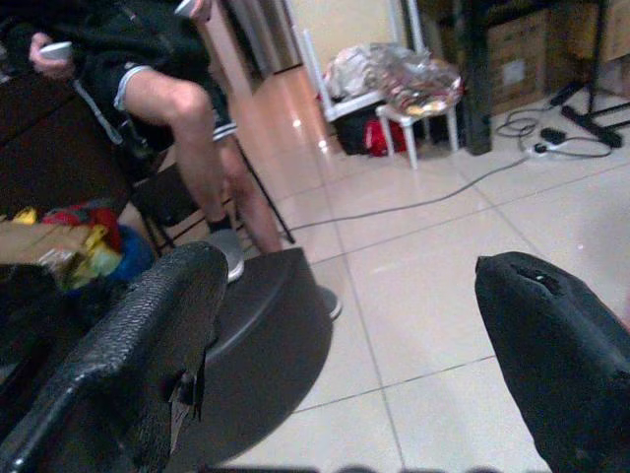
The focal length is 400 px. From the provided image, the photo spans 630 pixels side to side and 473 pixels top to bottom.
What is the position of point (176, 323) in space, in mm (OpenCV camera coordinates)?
(-25, 15, 70)

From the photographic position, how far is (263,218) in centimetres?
121.3

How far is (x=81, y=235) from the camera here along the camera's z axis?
4.616ft

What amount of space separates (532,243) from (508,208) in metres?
0.190

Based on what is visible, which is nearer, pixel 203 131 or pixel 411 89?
pixel 203 131

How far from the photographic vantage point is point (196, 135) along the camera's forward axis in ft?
2.781

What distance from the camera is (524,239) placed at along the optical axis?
123.8cm

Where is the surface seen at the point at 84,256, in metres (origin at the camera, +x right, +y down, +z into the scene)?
(-0.809, 0.068, 1.379)

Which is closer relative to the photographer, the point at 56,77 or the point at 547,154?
the point at 56,77

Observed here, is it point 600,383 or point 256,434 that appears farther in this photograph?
point 256,434

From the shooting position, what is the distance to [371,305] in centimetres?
122.5

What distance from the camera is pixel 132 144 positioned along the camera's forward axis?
3.387 feet

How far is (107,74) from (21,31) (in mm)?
212

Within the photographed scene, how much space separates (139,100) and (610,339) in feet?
3.240

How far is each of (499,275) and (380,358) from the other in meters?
1.053

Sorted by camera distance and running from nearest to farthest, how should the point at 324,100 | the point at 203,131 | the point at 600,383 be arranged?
the point at 600,383 < the point at 203,131 < the point at 324,100

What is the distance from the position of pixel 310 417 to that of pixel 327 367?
0.143 m

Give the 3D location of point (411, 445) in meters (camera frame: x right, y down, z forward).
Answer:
(0.206, 0.464, 0.893)

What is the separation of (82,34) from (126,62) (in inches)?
4.22

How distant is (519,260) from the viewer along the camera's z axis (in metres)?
0.086

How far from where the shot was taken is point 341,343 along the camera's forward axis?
1.159 meters

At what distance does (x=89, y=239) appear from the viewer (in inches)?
56.18

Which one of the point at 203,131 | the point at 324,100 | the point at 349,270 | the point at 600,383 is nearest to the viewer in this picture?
the point at 600,383
